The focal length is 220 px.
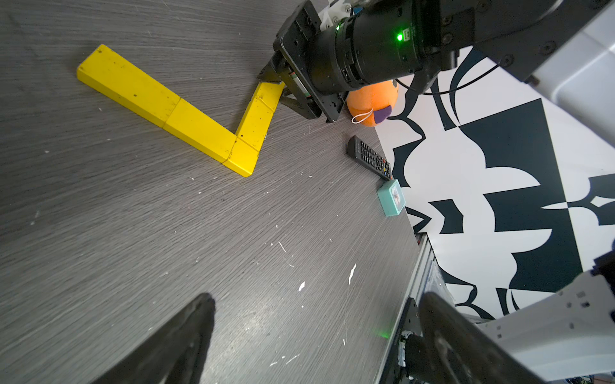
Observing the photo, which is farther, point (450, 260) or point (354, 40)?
point (450, 260)

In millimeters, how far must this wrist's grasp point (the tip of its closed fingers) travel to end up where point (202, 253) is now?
151

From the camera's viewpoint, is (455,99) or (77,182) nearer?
(77,182)

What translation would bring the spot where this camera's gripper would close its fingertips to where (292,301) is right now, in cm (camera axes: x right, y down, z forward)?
(-2.6, 8.4, 17.0)

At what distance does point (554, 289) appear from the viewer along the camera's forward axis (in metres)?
0.50

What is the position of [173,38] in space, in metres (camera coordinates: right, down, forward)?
(-0.146, -0.143, 0.224)

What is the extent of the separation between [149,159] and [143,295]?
0.342 feet

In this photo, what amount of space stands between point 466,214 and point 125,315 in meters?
0.66

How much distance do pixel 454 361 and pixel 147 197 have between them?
224 mm

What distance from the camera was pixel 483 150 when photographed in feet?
1.57

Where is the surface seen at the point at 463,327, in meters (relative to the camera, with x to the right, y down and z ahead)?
(0.052, 0.047, 0.075)

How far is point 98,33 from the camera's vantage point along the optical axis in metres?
0.18

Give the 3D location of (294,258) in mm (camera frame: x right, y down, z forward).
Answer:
(-24, 89, 280)

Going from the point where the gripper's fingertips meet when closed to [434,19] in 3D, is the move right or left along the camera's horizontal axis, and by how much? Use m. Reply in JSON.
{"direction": "right", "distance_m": 0.081}

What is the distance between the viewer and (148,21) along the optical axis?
21.0 centimetres

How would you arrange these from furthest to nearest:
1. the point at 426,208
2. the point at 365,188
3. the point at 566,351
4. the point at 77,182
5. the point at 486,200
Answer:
the point at 426,208, the point at 486,200, the point at 365,188, the point at 566,351, the point at 77,182

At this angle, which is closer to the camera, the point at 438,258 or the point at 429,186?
the point at 429,186

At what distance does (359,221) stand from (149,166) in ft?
1.07

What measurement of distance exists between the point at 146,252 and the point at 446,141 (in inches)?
23.04

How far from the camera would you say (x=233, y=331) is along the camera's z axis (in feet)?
0.69

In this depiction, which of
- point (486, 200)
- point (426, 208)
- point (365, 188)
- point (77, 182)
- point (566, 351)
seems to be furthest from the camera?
point (426, 208)

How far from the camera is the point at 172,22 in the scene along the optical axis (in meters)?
0.23

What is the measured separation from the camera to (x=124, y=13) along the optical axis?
0.20 meters

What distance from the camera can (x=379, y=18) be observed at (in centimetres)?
15.2

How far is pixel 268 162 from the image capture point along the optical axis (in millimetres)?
281

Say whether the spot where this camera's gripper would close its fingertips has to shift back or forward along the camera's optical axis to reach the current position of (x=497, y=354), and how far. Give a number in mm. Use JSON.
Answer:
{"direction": "back", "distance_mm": 31}
